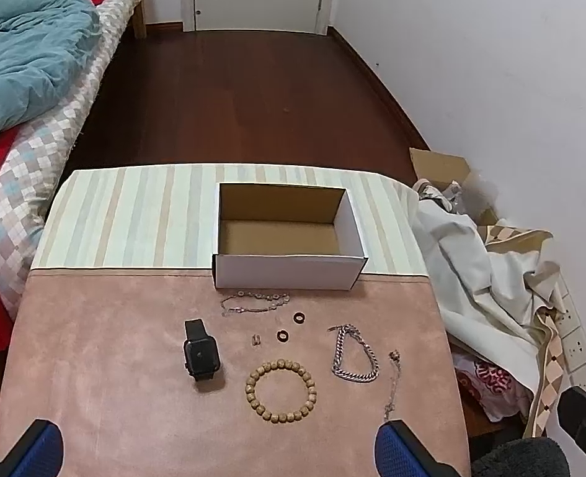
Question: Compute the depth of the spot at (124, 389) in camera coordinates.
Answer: 365mm.

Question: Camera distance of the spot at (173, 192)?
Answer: 568mm.

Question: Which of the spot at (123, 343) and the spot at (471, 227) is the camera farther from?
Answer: The spot at (471, 227).

